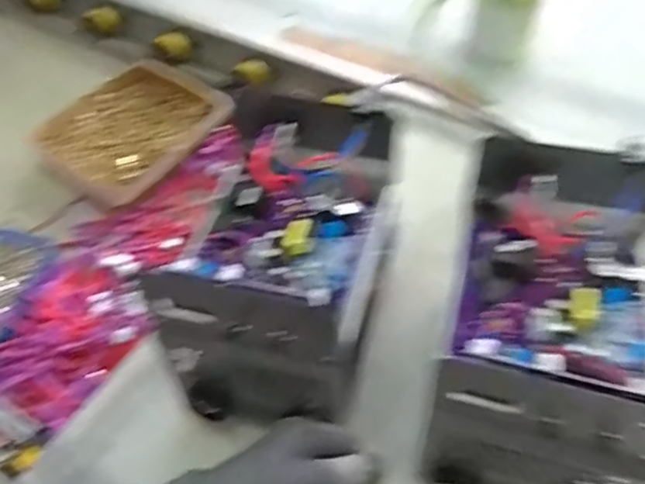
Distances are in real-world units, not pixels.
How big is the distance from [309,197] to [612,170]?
0.762 feet

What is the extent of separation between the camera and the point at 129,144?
0.856 m

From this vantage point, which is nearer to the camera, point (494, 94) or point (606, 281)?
point (606, 281)

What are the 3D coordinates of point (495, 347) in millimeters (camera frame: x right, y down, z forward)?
(108, 65, 388)

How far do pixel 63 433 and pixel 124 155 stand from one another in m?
0.406

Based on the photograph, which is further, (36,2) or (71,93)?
(36,2)

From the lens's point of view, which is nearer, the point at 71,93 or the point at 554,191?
the point at 554,191

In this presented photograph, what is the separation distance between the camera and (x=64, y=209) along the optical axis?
832 mm

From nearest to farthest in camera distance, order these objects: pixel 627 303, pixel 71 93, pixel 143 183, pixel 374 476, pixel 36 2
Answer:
1. pixel 374 476
2. pixel 627 303
3. pixel 143 183
4. pixel 71 93
5. pixel 36 2

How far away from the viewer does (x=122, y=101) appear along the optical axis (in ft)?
2.948

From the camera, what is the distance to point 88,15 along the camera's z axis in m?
1.009

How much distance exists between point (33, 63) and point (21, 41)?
0.062 m

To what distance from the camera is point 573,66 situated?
843mm

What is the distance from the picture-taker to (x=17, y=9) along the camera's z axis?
42.30 inches

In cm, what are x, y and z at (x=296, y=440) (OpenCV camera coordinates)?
(-1.7, 13.0, 40.7)

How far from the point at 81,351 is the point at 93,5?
62.9cm

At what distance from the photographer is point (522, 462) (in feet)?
1.523

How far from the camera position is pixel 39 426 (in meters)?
0.592

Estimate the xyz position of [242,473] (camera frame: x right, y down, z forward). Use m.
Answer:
(-0.050, 0.144, 0.387)

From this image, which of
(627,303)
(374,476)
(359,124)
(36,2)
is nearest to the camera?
(374,476)

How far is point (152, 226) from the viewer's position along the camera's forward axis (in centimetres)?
79.5

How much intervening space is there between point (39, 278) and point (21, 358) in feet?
0.325

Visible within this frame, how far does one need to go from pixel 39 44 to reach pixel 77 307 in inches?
22.25
